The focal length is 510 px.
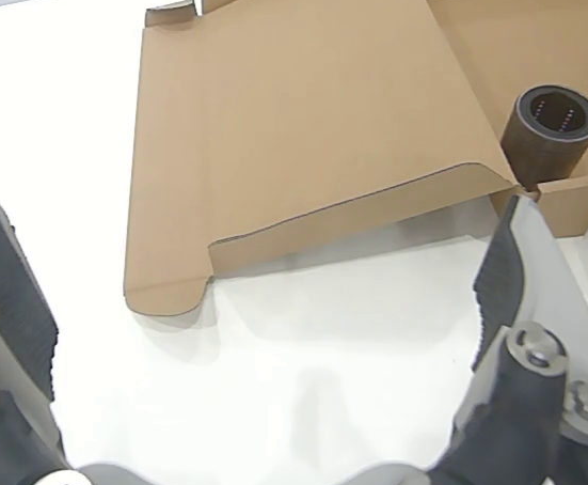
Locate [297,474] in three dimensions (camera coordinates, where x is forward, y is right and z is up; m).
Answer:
(0.307, 0.001, -0.130)

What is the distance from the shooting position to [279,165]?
14.88 inches

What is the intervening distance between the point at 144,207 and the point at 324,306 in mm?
158

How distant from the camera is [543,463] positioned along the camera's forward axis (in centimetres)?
7.8

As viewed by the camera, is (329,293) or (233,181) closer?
(329,293)

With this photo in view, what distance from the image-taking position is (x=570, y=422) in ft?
0.288

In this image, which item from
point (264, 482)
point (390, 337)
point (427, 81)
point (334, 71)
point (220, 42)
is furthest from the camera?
point (220, 42)

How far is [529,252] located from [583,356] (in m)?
0.024

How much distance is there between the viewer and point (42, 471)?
72 millimetres

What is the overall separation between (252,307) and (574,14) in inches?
16.02

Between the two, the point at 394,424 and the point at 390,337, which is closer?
the point at 394,424

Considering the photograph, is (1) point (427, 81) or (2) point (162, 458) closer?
(2) point (162, 458)

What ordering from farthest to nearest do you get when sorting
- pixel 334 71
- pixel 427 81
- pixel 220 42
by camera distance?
pixel 220 42, pixel 334 71, pixel 427 81

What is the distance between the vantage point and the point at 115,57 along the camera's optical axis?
0.498 metres

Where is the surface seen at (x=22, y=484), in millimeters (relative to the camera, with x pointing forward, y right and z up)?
(69, -36, -33)

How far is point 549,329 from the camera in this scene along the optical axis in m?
0.097

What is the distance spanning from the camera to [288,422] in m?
0.321

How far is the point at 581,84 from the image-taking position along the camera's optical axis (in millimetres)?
433

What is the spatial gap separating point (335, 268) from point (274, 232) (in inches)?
2.64

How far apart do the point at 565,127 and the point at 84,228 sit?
35.6 cm

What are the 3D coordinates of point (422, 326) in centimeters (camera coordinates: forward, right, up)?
(34.5, 8.1, -5.2)

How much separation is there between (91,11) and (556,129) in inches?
19.40

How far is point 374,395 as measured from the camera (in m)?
0.326
